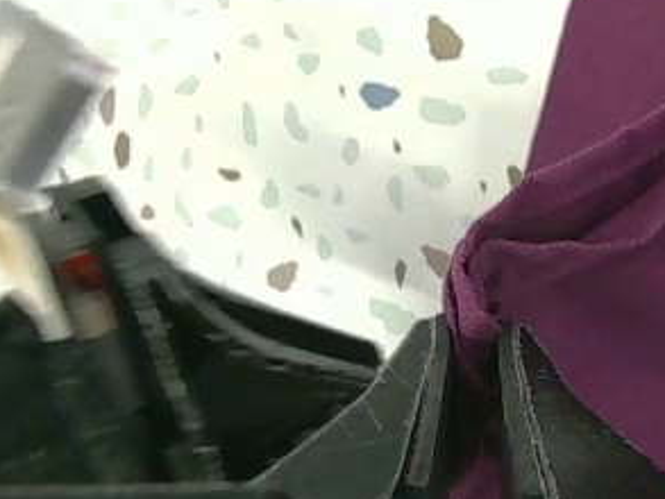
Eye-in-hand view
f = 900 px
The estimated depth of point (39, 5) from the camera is 48.8 cm.
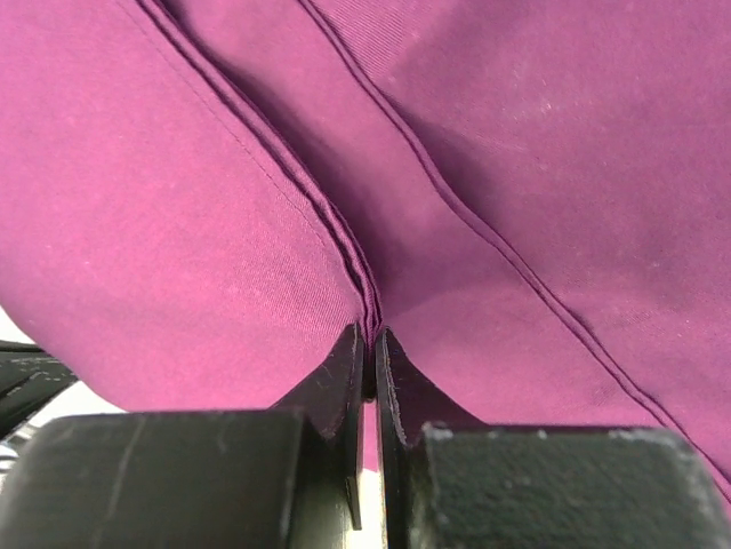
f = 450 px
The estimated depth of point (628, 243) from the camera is 13.9 cm.
